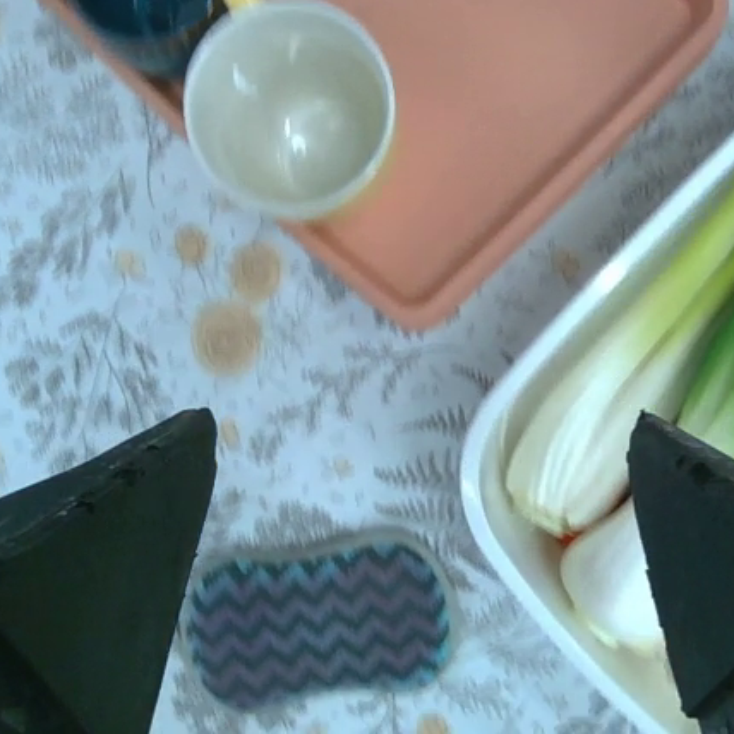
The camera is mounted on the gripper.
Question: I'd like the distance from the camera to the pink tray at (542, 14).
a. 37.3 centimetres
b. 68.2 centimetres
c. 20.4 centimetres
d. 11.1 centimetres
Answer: a

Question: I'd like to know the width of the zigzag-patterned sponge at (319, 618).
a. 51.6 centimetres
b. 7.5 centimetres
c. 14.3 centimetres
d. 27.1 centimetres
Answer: b

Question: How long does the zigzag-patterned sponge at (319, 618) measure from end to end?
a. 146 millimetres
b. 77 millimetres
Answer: a

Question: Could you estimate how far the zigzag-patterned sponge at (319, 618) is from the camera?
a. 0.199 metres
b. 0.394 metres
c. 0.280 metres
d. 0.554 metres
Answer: b

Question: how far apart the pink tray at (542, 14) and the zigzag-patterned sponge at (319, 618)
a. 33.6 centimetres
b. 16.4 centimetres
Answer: a

